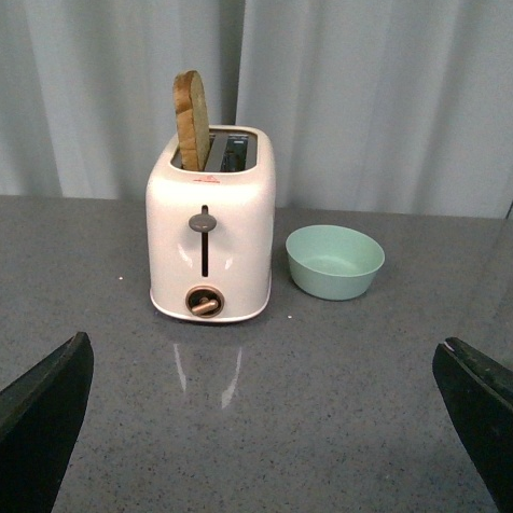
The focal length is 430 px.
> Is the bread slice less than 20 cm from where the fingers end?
nope
